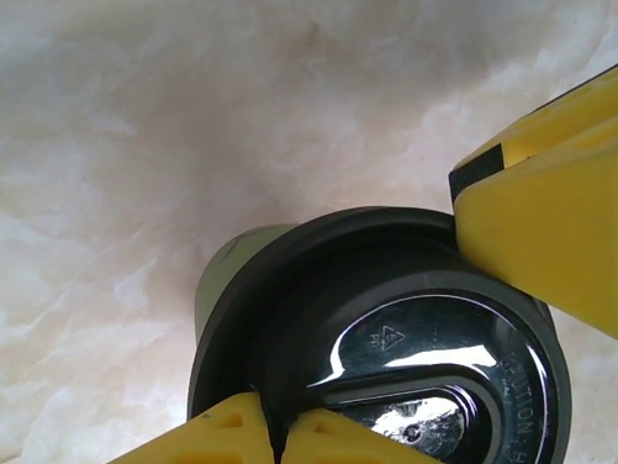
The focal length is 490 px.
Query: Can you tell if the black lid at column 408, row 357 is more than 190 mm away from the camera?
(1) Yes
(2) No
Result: (2) No
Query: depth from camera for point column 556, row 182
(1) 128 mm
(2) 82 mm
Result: (2) 82 mm
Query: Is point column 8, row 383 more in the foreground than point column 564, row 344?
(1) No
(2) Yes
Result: (2) Yes
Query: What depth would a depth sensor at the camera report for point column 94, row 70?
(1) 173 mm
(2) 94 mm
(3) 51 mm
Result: (1) 173 mm
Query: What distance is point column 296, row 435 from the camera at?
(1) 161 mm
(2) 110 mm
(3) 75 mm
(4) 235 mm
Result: (3) 75 mm
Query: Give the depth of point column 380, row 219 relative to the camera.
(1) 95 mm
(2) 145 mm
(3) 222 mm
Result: (1) 95 mm
